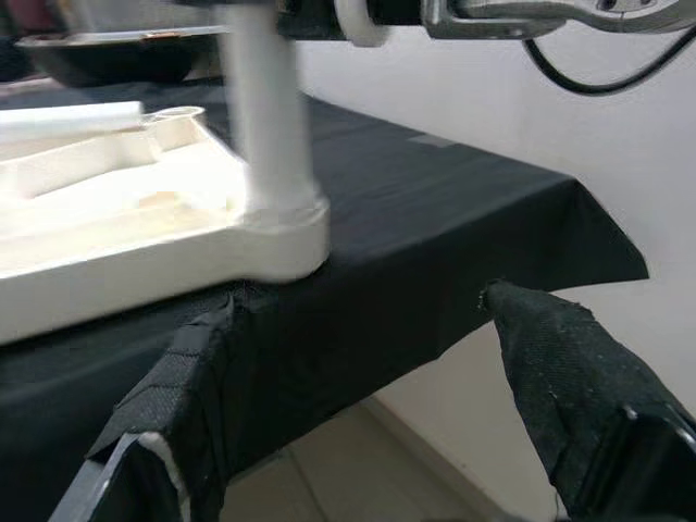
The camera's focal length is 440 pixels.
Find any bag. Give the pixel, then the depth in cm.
I'd need a view that shows the bag, and this one doesn't.
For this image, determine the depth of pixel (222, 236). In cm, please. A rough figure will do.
around 26cm
